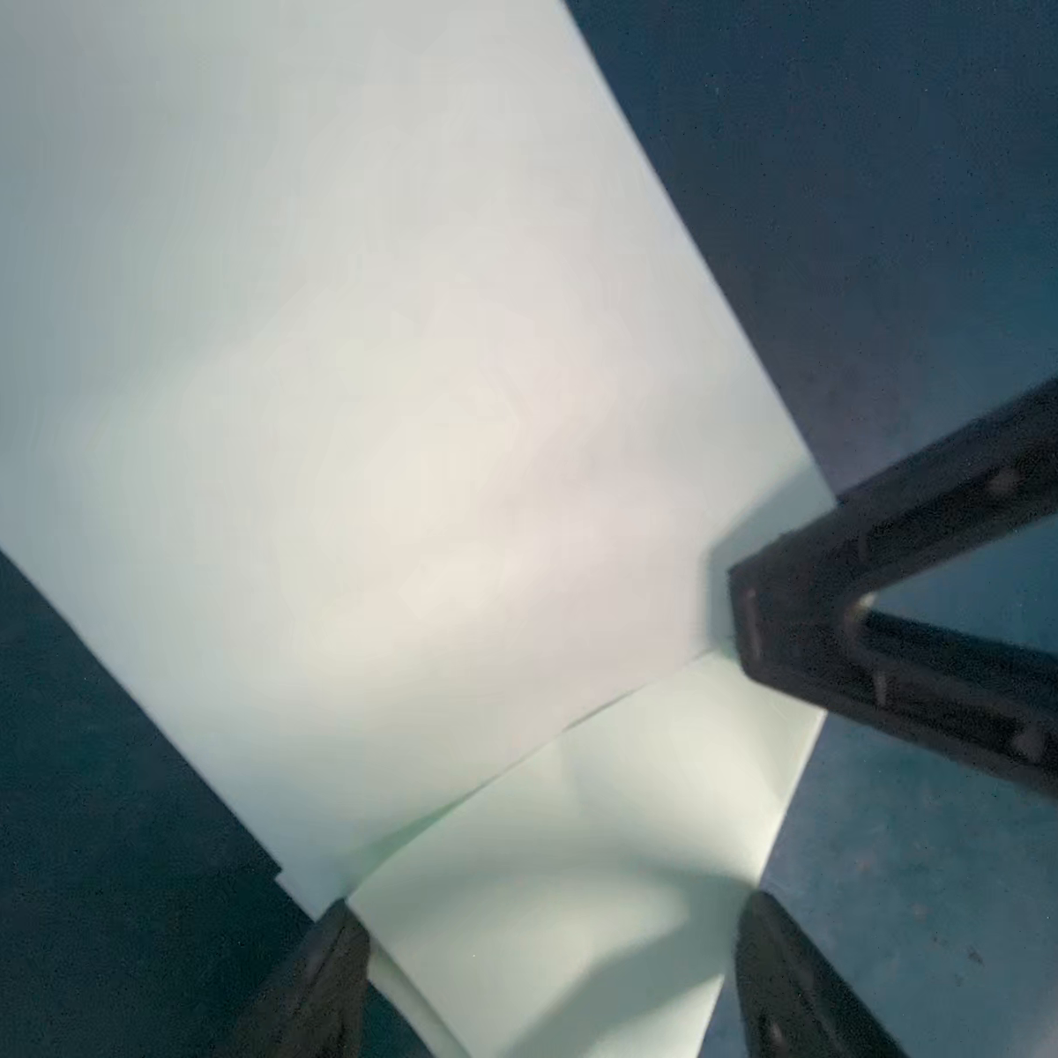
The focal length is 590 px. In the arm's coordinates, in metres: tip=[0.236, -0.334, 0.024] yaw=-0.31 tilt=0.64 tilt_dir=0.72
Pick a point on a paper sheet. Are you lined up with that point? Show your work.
Paper sheet: pixel (258, 284)
Spot straight below the gripper: (519, 861)
Error right in the picture ~ -0.044 m
Error up in the picture ~ 0.087 m
Picture right, in the arm's axes = (cos(yaw), sin(yaw)) = (cos(-0.31), sin(-0.31)) = (0.952, -0.305)
Picture up, in the arm's axes = (-sin(yaw), cos(yaw)) = (0.305, 0.952)
Move = error right * picture right + error up * picture up = -0.044 * (0.952, -0.305) + 0.087 * (0.305, 0.952) = (-0.015, 0.096) m
New position = tip + move = (0.236, -0.334) + (-0.015, 0.096) = (0.221, -0.238) m
Length of the move = sqrt((-0.015)**2 + 0.096**2) = 0.097 m
Lined up (within 0.02 m)? 0.097 >= 0.02, so no
